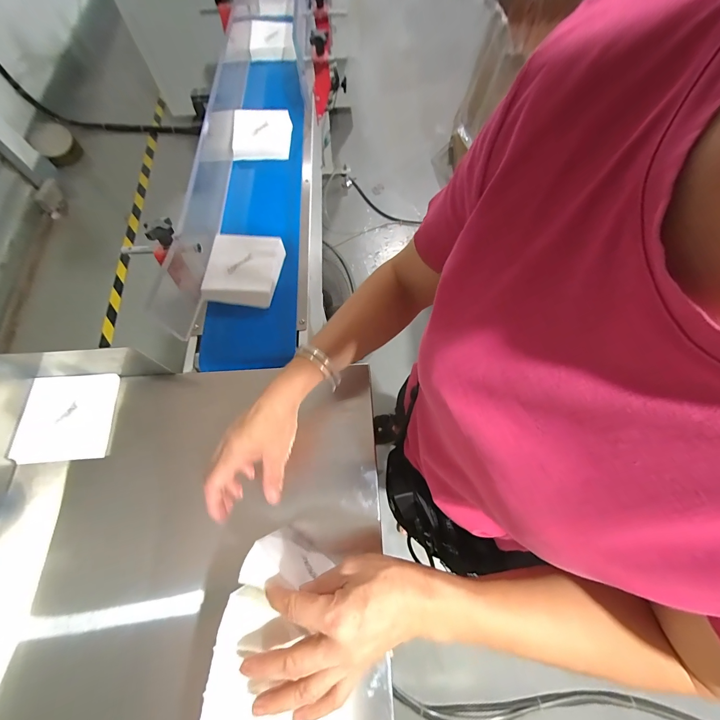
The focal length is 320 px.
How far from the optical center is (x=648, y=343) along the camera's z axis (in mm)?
142

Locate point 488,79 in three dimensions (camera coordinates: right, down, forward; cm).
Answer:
(58.9, -128.6, 144.9)

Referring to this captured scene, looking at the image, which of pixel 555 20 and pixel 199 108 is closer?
pixel 199 108

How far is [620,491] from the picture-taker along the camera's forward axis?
16.4cm

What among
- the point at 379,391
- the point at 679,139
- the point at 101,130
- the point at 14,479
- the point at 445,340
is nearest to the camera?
the point at 679,139

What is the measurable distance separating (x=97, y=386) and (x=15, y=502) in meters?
0.180

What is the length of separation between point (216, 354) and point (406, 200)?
1.779 meters

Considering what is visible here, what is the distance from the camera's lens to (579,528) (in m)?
0.183

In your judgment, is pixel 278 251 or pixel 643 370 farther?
pixel 278 251

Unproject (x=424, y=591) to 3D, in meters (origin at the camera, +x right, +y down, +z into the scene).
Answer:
(0.052, 0.187, 0.255)

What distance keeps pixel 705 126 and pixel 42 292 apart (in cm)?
224.7

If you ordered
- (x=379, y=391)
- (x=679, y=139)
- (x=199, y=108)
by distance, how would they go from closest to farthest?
(x=679, y=139) < (x=199, y=108) < (x=379, y=391)

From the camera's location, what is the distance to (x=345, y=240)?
1.682 metres

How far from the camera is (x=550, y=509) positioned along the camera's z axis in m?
0.193

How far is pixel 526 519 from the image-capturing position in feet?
0.675

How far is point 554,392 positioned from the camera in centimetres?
18.0

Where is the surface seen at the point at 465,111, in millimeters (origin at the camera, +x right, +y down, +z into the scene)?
(524, -1234, 1568)

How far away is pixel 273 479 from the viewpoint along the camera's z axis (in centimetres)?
34.4

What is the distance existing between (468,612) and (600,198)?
29.9cm

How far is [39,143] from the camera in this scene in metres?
1.681

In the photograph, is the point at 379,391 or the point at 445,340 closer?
the point at 445,340

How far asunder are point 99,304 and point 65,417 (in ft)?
5.518

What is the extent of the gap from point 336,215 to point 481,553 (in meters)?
1.722
